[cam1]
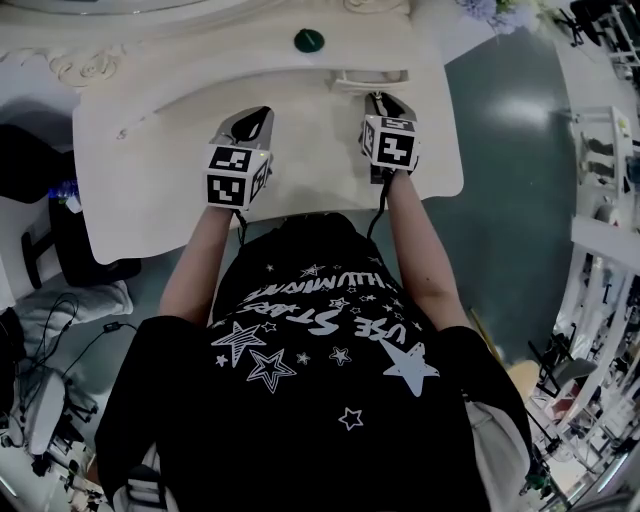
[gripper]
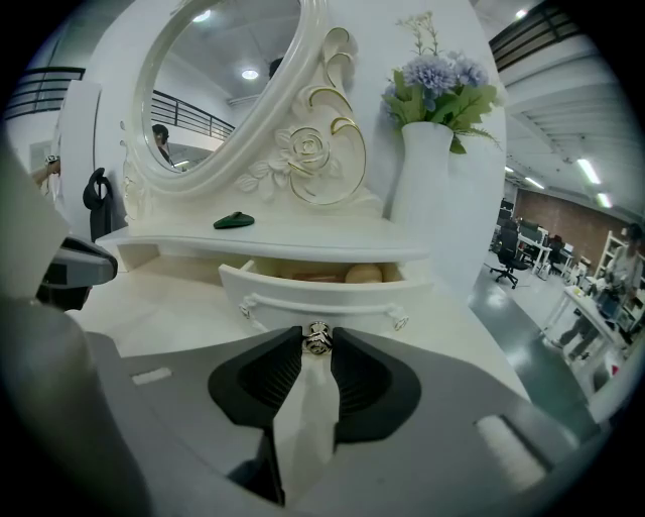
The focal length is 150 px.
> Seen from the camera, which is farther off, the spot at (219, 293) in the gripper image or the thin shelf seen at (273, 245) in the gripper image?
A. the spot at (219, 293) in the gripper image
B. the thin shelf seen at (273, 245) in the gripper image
A
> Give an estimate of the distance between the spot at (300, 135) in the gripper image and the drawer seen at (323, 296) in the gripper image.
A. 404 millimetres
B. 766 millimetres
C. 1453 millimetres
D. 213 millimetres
D
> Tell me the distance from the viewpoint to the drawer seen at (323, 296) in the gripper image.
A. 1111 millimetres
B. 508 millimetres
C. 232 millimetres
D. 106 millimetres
D
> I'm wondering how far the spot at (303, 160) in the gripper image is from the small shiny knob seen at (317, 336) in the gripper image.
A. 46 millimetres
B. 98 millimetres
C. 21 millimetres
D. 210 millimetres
D
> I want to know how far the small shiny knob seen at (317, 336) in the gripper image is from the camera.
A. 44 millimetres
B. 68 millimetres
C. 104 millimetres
C
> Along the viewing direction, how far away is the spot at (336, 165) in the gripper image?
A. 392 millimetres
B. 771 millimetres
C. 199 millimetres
C
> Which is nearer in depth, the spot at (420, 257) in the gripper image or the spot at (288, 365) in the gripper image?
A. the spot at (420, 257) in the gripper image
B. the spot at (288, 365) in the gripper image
B
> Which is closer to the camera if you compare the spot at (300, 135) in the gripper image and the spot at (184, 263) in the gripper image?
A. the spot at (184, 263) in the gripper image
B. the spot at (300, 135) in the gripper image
B
